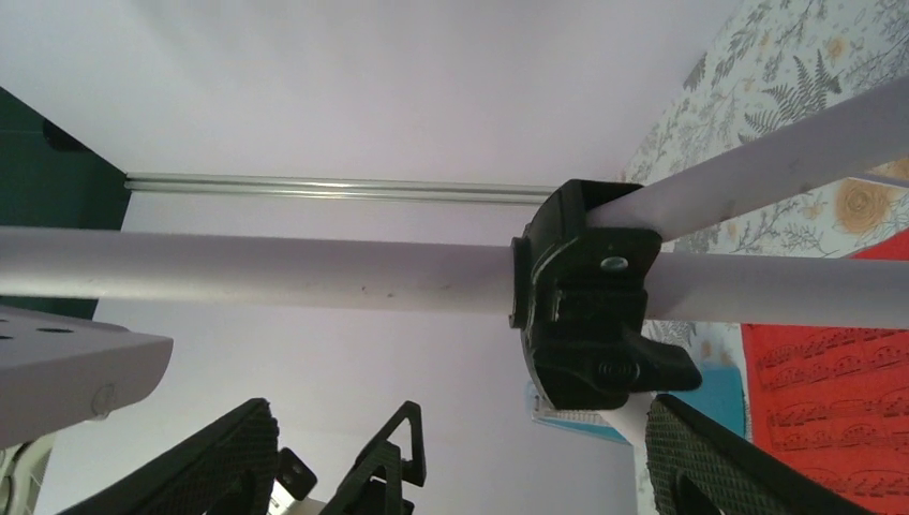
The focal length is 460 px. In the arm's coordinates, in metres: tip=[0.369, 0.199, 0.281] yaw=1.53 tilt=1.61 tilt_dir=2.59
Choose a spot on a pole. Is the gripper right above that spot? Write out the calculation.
Pole: at (268, 268)
Spot straight below the gripper: right of the image
Offset right in the image ≈ 0.030 m, ignoring height (the point only appears left of the landing spot because of the viewpoint)
Offset up in the image ≈ 0.023 m
Image right, in the arm's axes = (cos(yaw), sin(yaw)) = (cos(1.53), sin(1.53)) = (0.041, 0.999)
Image up, in the arm's axes = (-sin(yaw), cos(yaw)) = (-0.999, 0.041)
Move = offset right × image right + offset up × image up = 0.030 × (0.041, 0.999) + 0.023 × (-0.999, 0.041) = (-0.022, 0.031) m
Target = tip + move = (0.369, 0.199) + (-0.022, 0.031) = (0.347, 0.230) m
Distance to move = √((-0.022)² + 0.031²) = 0.038 m
Lined up (within 0.02 m)? 0.038 ≥ 0.02, so no
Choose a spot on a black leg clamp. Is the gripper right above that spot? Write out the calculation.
Black leg clamp: at (584, 311)
Spot straight below the gripper: right of the image
Offset right in the image ≈ 0.025 m, ignoring height (the point only appears left of the landing spot because of the viewpoint)
Offset up in the image ≈ 0.014 m
Image right, in the arm's axes = (cos(yaw), sin(yaw)) = (cos(1.53), sin(1.53)) = (0.041, 0.999)
Image up, in the arm's axes = (-sin(yaw), cos(yaw)) = (-0.999, 0.041)
Move = offset right × image right + offset up × image up = 0.025 × (0.041, 0.999) + 0.014 × (-0.999, 0.041) = (-0.013, 0.026) m
Target = tip + move = (0.369, 0.199) + (-0.013, 0.026) = (0.356, 0.225) m
Distance to move = √((-0.013)² + 0.026²) = 0.029 m
Lined up (within 0.02 m)? 0.029 ≥ 0.02, so no
